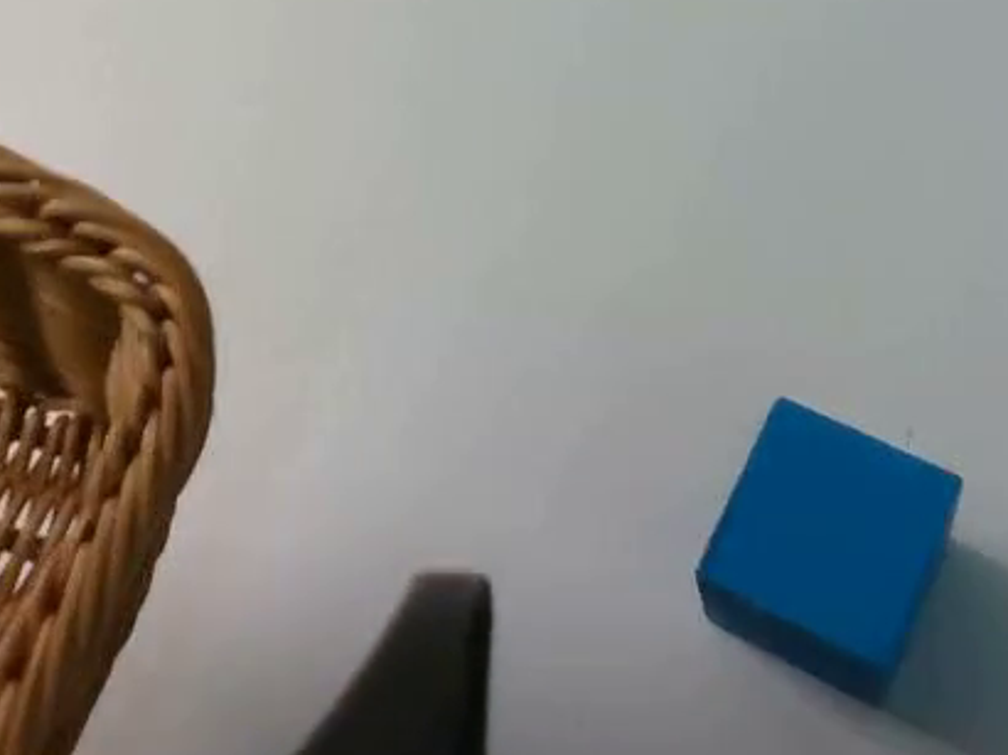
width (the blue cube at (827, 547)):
51 millimeters
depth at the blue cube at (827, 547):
360 millimeters
